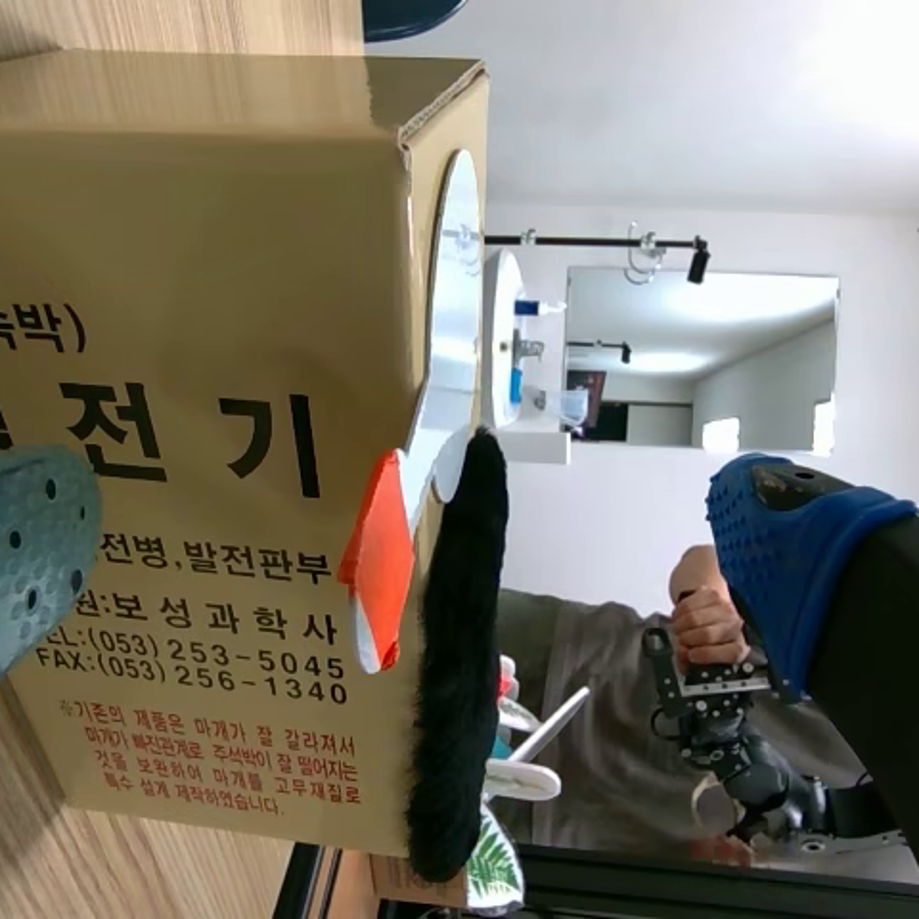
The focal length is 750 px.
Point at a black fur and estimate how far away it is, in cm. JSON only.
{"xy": [458, 671], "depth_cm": 15.0}
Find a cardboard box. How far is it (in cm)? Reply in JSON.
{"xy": [148, 263], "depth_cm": 11.2}
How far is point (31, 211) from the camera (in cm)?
11.0
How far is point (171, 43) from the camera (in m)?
0.236
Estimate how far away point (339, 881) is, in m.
0.507
